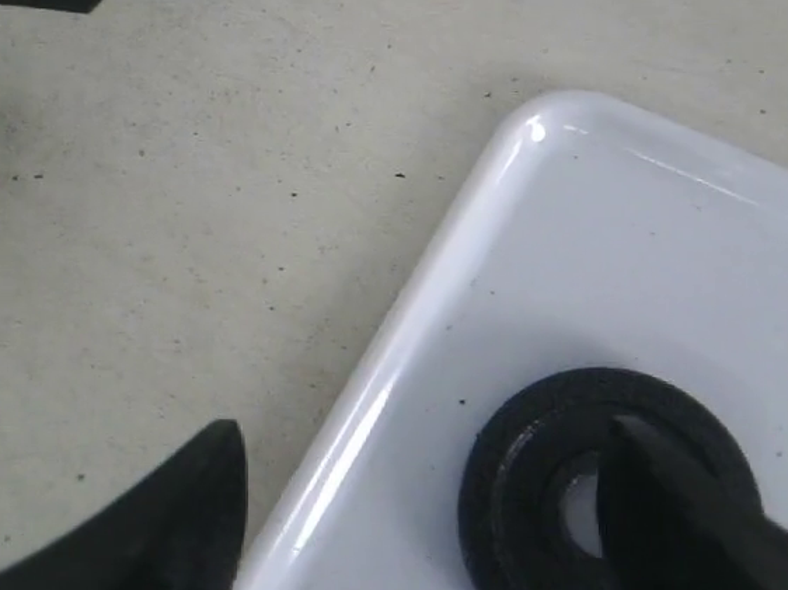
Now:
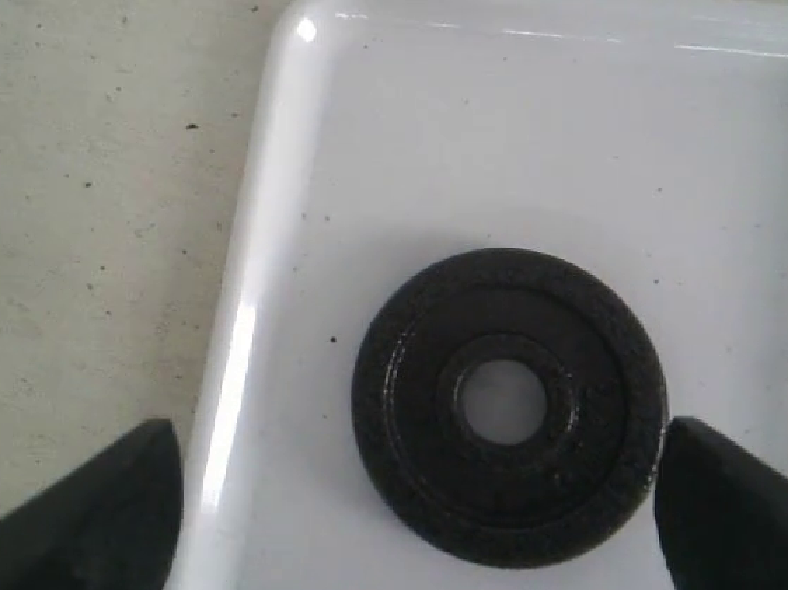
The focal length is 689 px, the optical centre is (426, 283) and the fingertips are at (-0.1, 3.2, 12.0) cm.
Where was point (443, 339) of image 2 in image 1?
[569, 439]
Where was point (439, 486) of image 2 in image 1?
[523, 572]
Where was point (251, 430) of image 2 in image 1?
[364, 459]
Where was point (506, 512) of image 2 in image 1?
out of view
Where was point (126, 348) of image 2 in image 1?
[276, 344]
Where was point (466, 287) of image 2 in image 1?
[606, 400]
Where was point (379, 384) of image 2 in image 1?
[498, 459]
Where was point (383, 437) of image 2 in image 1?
[486, 509]
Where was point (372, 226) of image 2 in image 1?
[532, 313]
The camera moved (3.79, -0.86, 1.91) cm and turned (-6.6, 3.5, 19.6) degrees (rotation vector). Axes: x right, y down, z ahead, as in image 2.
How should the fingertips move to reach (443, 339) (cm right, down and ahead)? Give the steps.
In image 1: (569, 439)
Lens distortion: small
Corrected for the turn = (569, 439) rotated by (6.6, -3.5, -19.6) degrees = (554, 309)
Shift in x = 554 - 443 = 111 px
Pixels from centre = 554 - 426 = 128 px
Depth = (focal length * move right - pixels from centre * move ahead) / shift = (689 * 3.79 - 128 * 1.91) / 111 = (2611.31 - 244.48) / 111 = 2366.83 / 111 = 21.3 cm
Right of the camera = (x - centre x) * depth / focal length = (443 - 426) * 21.3 / 689 = 0.5 cm
Down from the camera = (y - centre y) * depth / focal length = (339 - 283) * 21.3 / 689 = 1.7 cm
Offset = (right, down, depth) - fingertips = (0.5, 1.7, 21.3) - (-0.1, 3.2, 12.0) = (0.6, -1.5, 9.3) cm
Would closing now pinch that exact spot? no
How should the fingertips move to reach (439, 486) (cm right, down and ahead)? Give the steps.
In image 1: (523, 572)
Lens distortion: small
Corrected for the turn = (523, 572) rotated by (6.6, -3.5, -19.6) degrees = (552, 442)
Shift in x = 552 - 439 = 113 px
Pixels from centre = 552 - 426 = 126 px
Depth = (focal length * move right - pixels from centre * move ahead) / shift = (689 * 3.79 - 126 * 1.91) / 113 = (2611.31 - 240.66) / 113 = 2370.65 / 113 = 21.0 cm
Right of the camera = (x - centre x) * depth / focal length = (439 - 426) * 21.0 / 689 = 0.4 cm
Down from the camera = (y - centre y) * depth / focal length = (486 - 283) * 21.0 / 689 = 6.2 cm
Offset = (right, down, depth) - fingertips = (0.4, 6.2, 21.0) - (-0.1, 3.2, 12.0) = (0.5, 3.0, 9.0) cm
Would closing now pinch that exact spot? no
